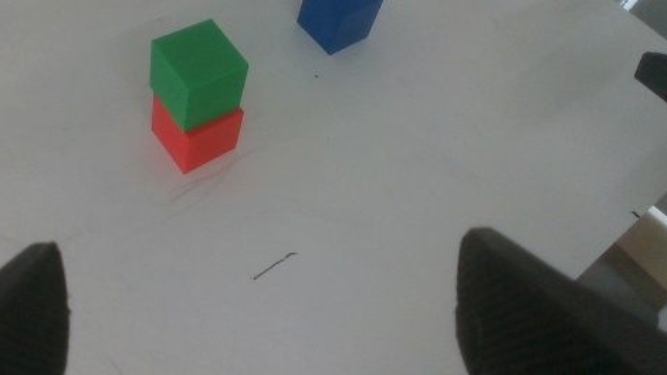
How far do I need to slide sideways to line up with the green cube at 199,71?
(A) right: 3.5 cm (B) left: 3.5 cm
B
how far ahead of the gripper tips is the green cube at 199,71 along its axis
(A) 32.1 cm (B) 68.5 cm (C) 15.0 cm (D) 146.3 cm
A
